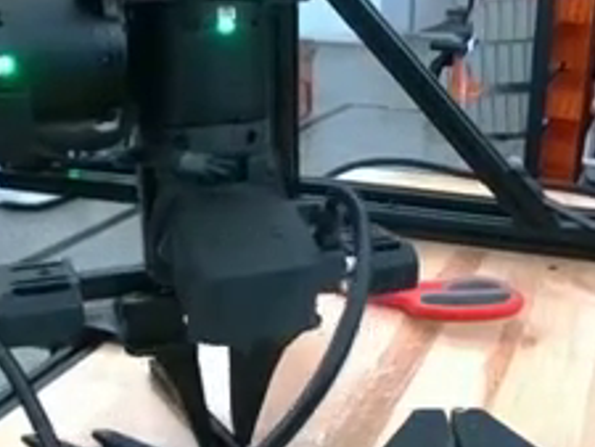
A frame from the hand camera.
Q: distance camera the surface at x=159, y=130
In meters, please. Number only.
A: 0.347
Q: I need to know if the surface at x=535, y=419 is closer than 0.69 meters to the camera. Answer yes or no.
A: yes
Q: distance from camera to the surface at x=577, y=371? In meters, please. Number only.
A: 0.468
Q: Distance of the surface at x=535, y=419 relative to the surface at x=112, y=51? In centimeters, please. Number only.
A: 26.3
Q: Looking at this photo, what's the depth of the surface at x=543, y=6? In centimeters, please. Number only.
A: 239.6
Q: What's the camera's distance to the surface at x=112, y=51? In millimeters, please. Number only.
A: 327
